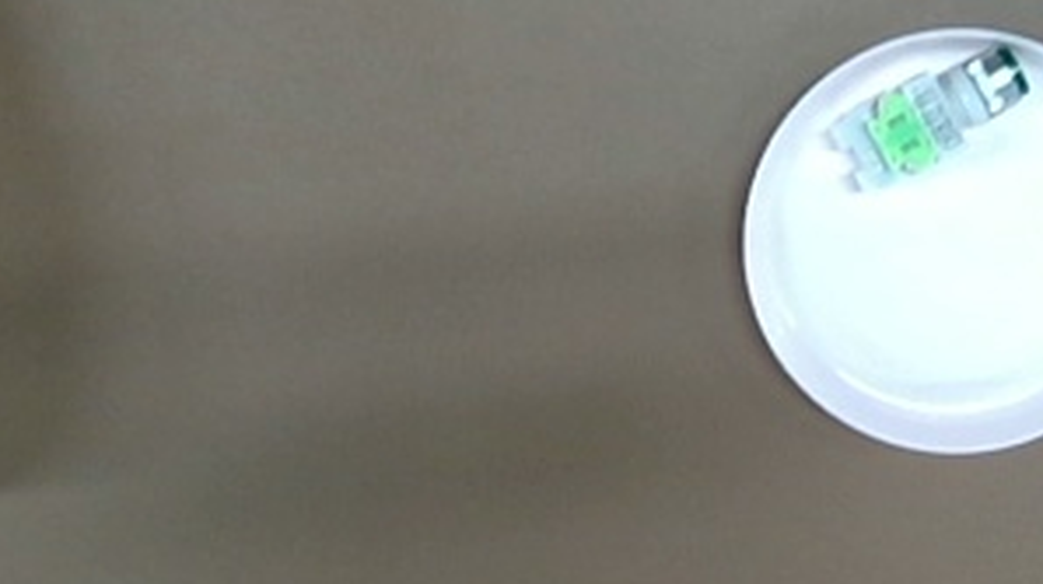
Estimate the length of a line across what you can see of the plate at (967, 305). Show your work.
Real size ≈ 18.5 cm
Opposite edges: (957, 29), (957, 452)
Size in the image = 452 - 29 = 423 px
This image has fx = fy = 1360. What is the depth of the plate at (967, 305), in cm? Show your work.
Distance = focal length · real size / size in the image = 1360 · 18.5 / 423 = 59.5 cm
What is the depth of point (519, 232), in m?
0.606
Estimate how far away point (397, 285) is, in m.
0.611
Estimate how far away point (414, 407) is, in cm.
61.5
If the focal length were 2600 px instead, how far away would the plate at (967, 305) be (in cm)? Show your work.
Distance = focal length · real size / size in the image = 2600 · 18.5 / 423 = 113.7 cm
